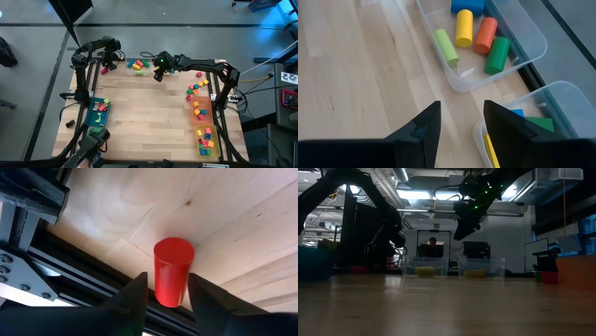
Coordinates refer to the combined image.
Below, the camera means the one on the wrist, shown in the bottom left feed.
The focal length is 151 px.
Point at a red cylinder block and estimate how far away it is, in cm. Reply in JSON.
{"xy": [173, 270], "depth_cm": 10.2}
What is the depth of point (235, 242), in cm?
11.8
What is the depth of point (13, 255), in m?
0.115
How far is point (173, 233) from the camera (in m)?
0.117
